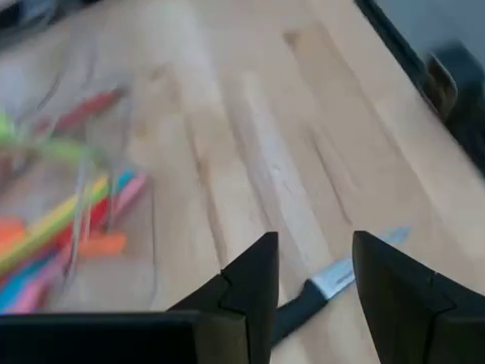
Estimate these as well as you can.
displacement to the knife at pixel <336, 283>, fingertip origin, gripper axes -> Move 0.031m right, 0.102m down and 0.115m forward.
